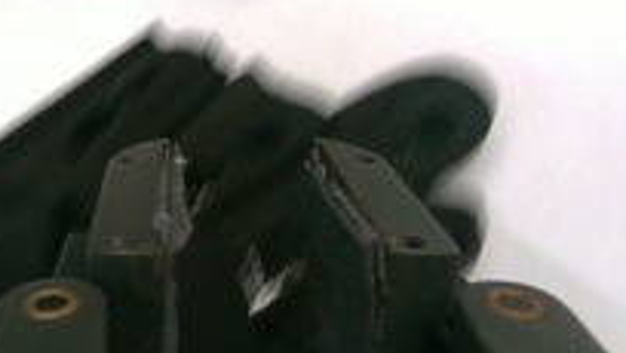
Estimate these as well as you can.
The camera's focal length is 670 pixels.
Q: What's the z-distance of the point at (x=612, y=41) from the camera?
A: Around 7.7in.
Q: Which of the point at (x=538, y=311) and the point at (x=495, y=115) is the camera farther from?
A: The point at (x=495, y=115).
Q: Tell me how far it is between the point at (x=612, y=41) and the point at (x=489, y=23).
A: Around 1.2in.
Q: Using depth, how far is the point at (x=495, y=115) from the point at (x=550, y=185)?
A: Around 0.9in.
